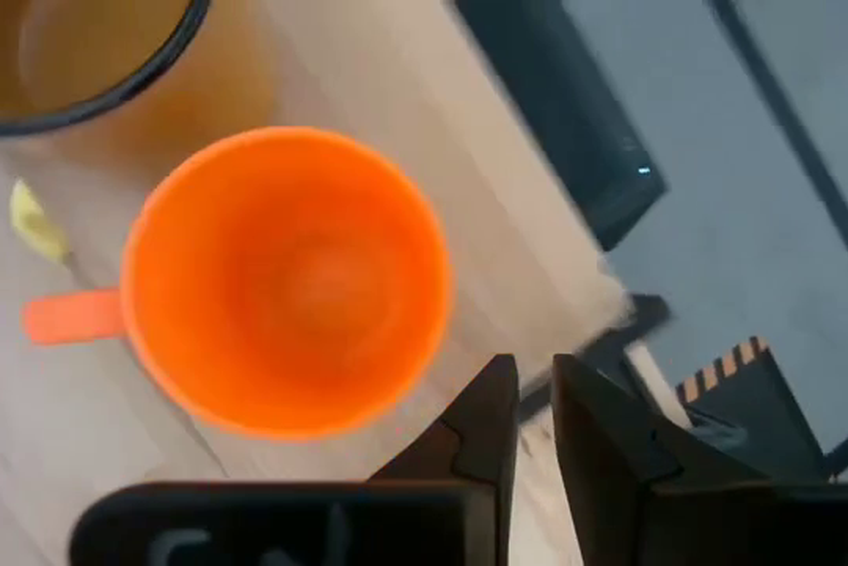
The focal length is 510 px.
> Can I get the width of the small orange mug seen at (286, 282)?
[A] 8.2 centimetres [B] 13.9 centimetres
[A] 8.2 centimetres
